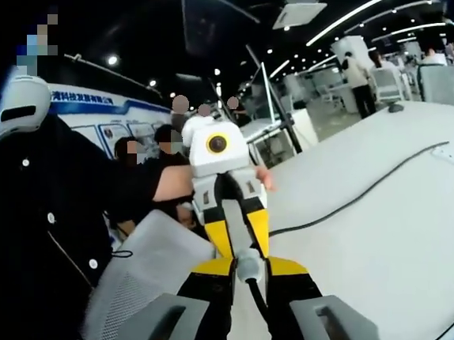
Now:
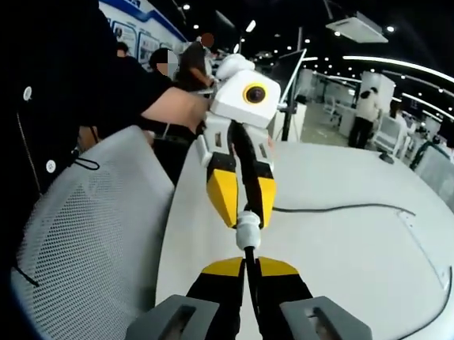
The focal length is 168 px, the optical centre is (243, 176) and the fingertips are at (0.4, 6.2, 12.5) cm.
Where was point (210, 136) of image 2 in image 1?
[199, 198]
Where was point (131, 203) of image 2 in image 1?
[176, 271]
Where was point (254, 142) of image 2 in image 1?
[241, 183]
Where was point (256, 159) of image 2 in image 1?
[244, 198]
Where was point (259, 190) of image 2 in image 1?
[251, 225]
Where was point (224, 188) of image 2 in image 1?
[217, 236]
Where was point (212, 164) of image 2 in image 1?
[206, 220]
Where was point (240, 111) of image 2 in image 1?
[215, 164]
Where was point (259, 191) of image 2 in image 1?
[251, 226]
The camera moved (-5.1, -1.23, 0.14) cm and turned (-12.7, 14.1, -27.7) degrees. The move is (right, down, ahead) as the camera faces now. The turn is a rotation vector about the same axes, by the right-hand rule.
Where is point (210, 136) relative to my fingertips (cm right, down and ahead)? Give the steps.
Same point in image 1: (199, 198)
Lens distortion: small
Corrected for the turn = (199, 198) rotated by (12.7, -14.1, 27.7) degrees = (155, 126)
Parallax in x = 155 − 210 = -55 px
Pixels from centre = 155 − 243 = -88 px
Depth = (focal length × move right − pixels from centre × move ahead) ÷ parallax = (168 × (-5.1) − (-88) × 0.14) ÷ (-55) = (-856.8 − (-12.32)) ÷ (-55) = -844.48 ÷ (-55) = 15.4 cm
Right of the camera ≈ -3.1 cm
Down from the camera ≈ -3.8 cm
Offset = (right, down, depth) − fingertips = (-3.1, -3.8, 15.4) − (0.4, 6.2, 12.5) = (-3.5, -10.0, 2.9) cm
Between the fingers? no
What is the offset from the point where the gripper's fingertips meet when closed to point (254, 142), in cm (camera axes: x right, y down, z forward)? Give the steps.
Same point in image 1: (241, 183)
Lens distortion: small
Corrected for the turn = (241, 183) rotated by (12.7, -14.1, 27.7) degrees = (206, 134)
Parallax in x = 206 − 254 = -48 px
Pixels from centre = 206 − 243 = -37 px
Depth = (focal length × move right − pixels from centre × move ahead) ÷ parallax = (168 × (-5.1) − (-37) × 0.14) ÷ (-48) = (-856.8 − (-5.18)) ÷ (-48) = -851.62 ÷ (-48) = 17.7 cm
Right of the camera = (x − centre x) × depth ÷ focal length = (254 − 243) × 17.7 ÷ 168 = 1.2 cm
Down from the camera = (y − centre y) × depth ÷ focal length = (142 − 176) × 17.7 ÷ 168 = -3.6 cm
Offset = (right, down, depth) − fingertips = (1.2, -3.6, 17.7) − (0.4, 6.2, 12.5) = (0.8, -9.8, 5.2) cm
Between the fingers? no
